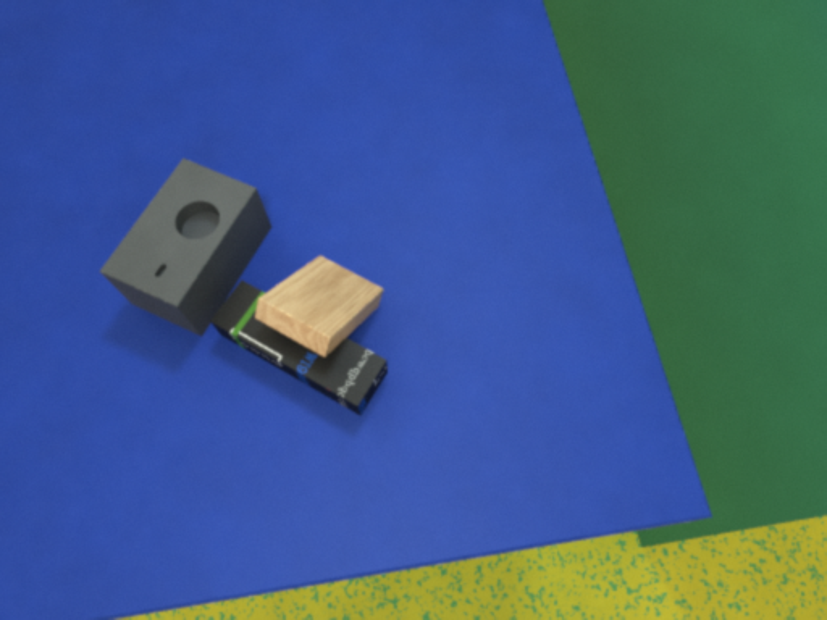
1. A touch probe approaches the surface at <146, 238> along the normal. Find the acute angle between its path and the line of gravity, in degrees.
0 degrees
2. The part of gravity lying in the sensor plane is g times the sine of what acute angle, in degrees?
23 degrees
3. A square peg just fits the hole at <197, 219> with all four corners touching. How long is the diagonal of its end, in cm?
3cm
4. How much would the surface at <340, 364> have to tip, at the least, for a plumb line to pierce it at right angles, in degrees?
0 degrees
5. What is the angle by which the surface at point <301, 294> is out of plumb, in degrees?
56 degrees
